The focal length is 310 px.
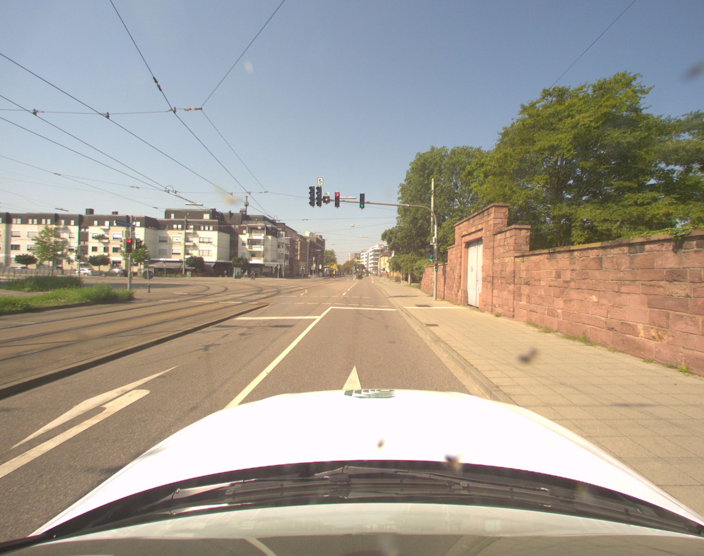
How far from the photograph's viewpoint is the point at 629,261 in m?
5.04

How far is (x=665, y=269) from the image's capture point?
14.5ft

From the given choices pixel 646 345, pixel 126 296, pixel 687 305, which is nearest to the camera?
pixel 687 305

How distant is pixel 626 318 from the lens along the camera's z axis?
5.12 m

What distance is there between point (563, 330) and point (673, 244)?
296 centimetres

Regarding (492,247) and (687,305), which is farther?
(492,247)

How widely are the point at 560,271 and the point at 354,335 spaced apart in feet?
16.5

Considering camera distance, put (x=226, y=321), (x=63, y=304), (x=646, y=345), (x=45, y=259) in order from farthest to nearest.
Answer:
(x=45, y=259)
(x=63, y=304)
(x=226, y=321)
(x=646, y=345)

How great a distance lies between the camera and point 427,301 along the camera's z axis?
656 inches

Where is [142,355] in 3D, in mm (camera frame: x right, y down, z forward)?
(-3939, 1438, 6017)

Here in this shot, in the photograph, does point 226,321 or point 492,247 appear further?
point 492,247

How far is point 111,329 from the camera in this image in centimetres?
831

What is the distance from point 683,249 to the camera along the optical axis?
414 cm

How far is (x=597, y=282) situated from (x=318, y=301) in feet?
40.5

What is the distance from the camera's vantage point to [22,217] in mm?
68007

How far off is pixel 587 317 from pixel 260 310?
10.6m

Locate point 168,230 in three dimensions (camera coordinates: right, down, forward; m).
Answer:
(-40.20, -10.40, 69.32)

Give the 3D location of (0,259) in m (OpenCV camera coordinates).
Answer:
(-73.00, -3.81, 67.51)

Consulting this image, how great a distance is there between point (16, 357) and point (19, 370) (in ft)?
3.87

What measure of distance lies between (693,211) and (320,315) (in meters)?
14.6

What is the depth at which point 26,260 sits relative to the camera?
64.6 meters

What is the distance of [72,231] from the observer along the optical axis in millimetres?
67233
